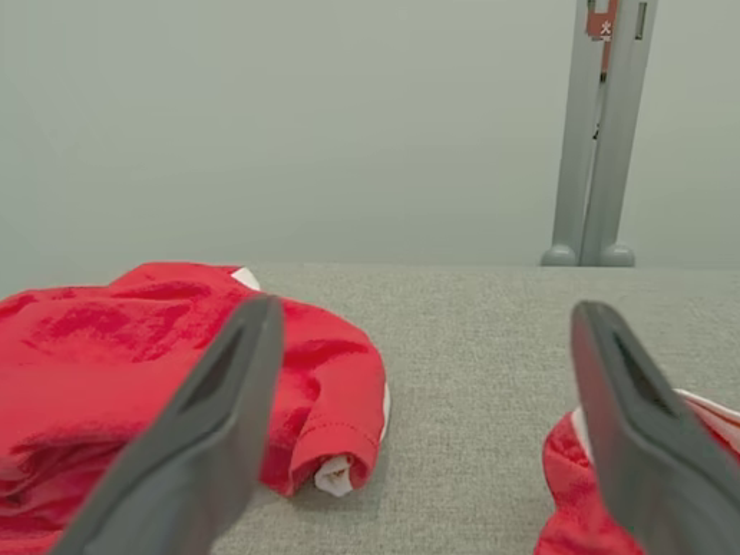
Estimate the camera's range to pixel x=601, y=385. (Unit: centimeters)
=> 9.0 centimeters
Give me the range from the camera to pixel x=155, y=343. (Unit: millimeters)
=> 322 millimeters
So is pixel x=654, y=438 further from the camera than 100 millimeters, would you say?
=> No
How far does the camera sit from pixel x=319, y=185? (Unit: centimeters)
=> 75.4 centimeters
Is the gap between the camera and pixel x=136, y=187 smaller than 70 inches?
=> Yes
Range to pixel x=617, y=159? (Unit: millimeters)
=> 730 millimeters
